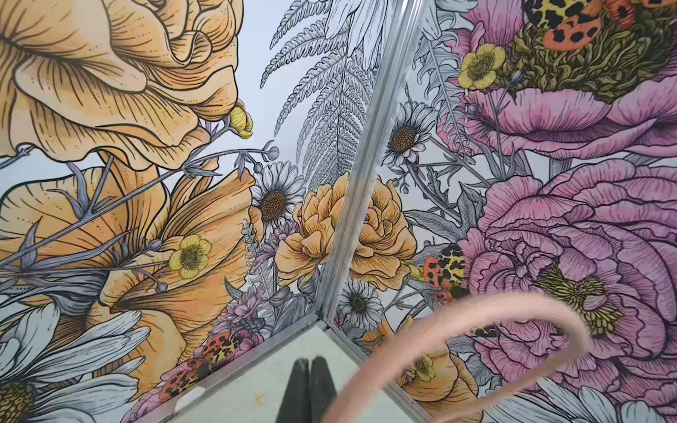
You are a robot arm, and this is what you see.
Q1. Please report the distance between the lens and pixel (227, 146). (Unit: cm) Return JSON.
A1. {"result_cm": 35.6}

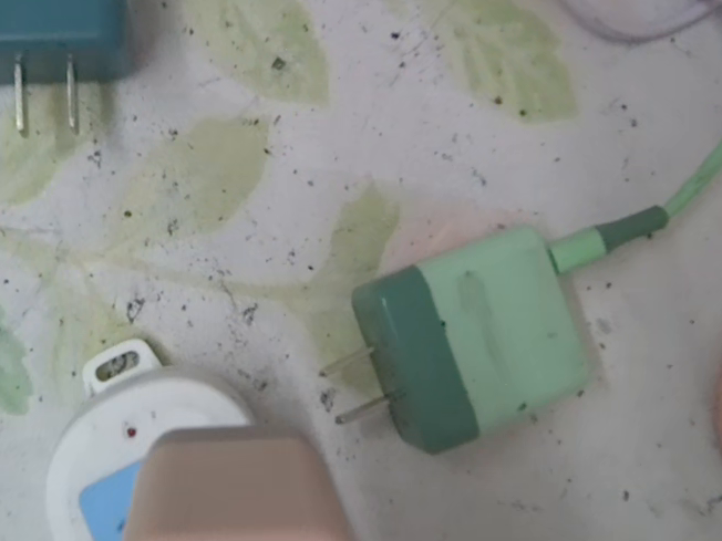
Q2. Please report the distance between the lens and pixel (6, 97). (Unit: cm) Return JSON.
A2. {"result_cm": 18.5}

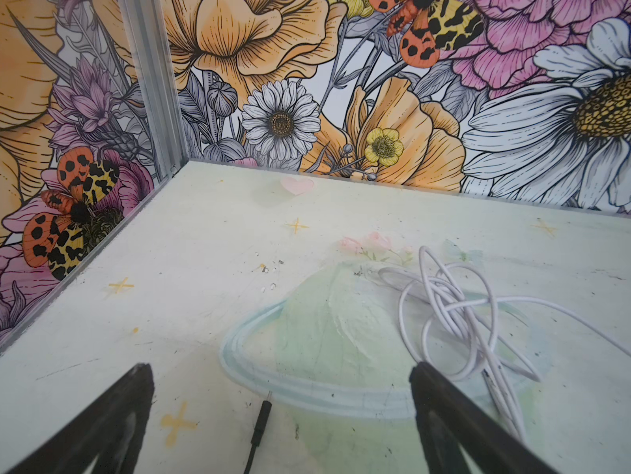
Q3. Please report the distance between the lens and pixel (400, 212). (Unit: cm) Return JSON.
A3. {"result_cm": 38.1}

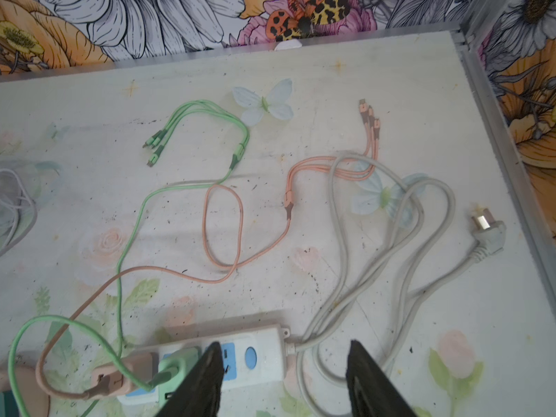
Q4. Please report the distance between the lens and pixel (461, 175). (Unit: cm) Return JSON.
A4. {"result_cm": 32.6}

